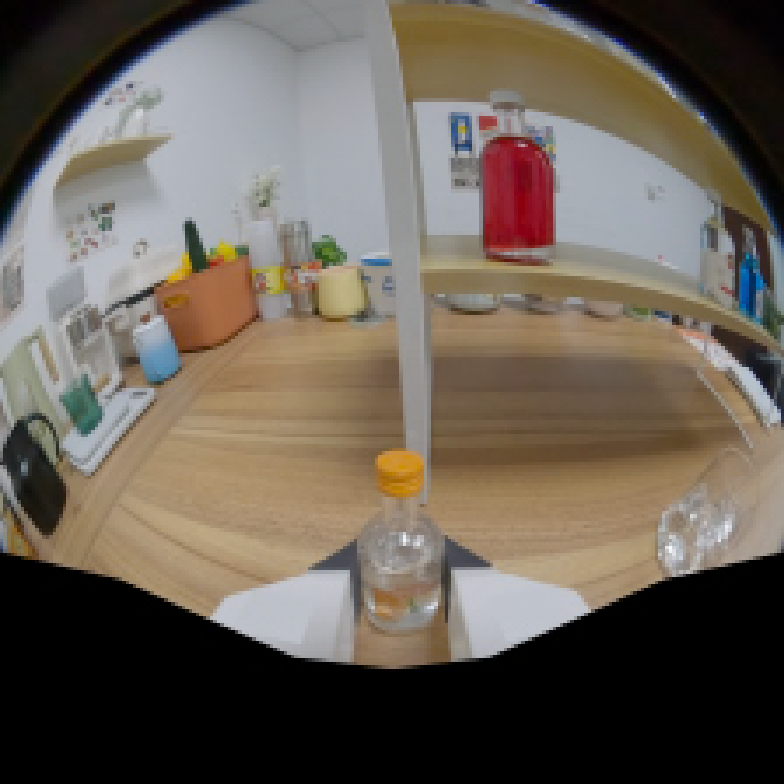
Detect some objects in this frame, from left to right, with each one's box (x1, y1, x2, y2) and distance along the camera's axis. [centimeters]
- blue bottle: [133, 315, 182, 385]; 40.2 cm
- orange basket: [154, 256, 259, 350]; 47.2 cm
- yellow cup: [315, 266, 368, 318]; 52.0 cm
- wooden shelf: [420, 234, 784, 354]; 12.6 cm
- red liquid glass bottle: [480, 91, 556, 262]; 10.1 cm

